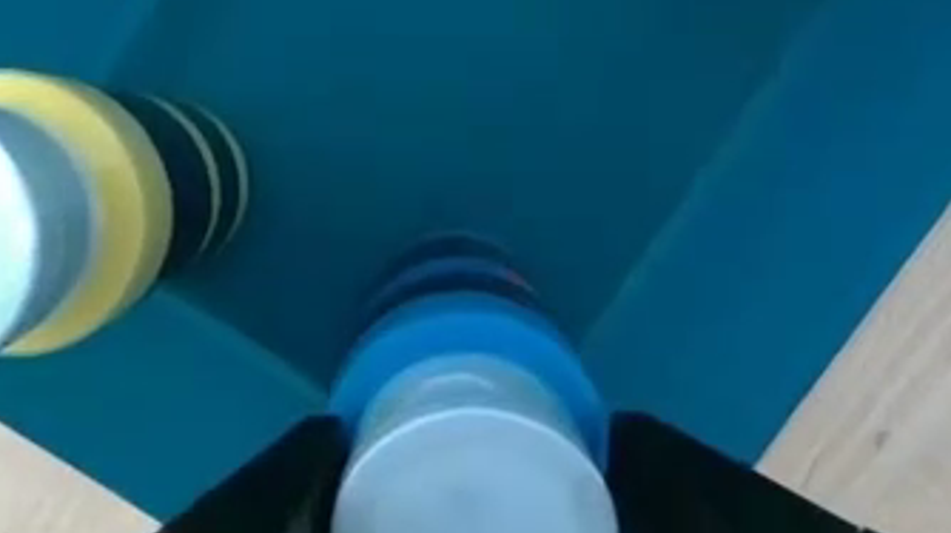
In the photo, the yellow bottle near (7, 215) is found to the left of the gripper.
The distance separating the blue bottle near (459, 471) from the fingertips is 2.4 centimeters.
